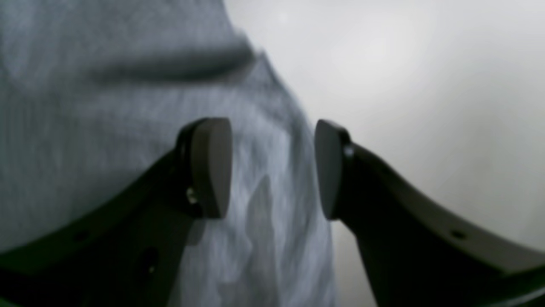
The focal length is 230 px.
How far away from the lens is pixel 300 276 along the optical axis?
19.3cm

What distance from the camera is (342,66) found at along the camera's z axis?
0.19m

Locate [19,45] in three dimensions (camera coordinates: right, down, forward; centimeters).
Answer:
(-15.4, -6.6, 13.8)

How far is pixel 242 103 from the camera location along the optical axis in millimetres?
171

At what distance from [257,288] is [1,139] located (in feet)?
0.65

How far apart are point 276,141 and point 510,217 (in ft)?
0.88

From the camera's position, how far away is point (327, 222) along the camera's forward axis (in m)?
0.19

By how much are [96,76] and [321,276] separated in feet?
0.73

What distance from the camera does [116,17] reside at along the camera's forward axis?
0.490 feet

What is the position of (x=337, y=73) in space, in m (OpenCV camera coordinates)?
(0.053, -0.066, 0.191)

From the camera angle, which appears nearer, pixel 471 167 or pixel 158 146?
pixel 158 146

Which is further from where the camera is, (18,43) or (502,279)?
(18,43)

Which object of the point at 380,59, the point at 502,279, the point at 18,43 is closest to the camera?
the point at 502,279

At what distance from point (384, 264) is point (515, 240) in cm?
29.5

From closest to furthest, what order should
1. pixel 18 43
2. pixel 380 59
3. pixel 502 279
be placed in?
pixel 502 279 < pixel 18 43 < pixel 380 59

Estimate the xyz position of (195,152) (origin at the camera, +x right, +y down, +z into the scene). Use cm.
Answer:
(-2.7, 0.0, 8.3)

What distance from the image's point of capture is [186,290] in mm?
174

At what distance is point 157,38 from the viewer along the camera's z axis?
0.16 m

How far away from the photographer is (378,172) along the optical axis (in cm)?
7.5

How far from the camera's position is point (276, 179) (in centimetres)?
18.0

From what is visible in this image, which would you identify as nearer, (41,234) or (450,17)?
(41,234)

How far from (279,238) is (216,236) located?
0.161 ft
